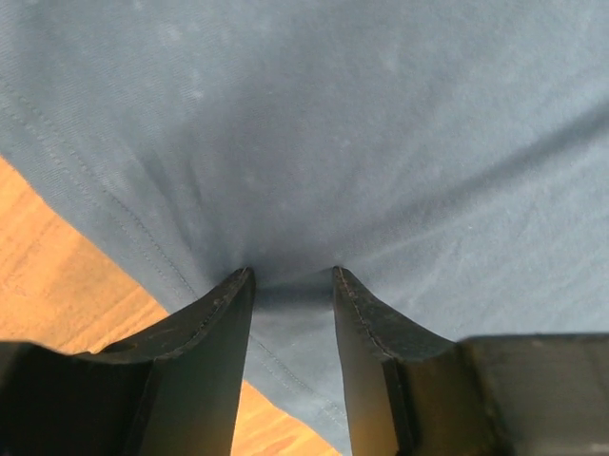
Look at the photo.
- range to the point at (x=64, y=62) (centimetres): 10.8
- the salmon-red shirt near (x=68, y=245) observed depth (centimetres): Not visible.
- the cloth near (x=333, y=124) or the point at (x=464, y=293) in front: cloth near (x=333, y=124)
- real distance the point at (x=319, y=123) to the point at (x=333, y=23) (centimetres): 3.0
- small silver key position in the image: Small silver key not visible.
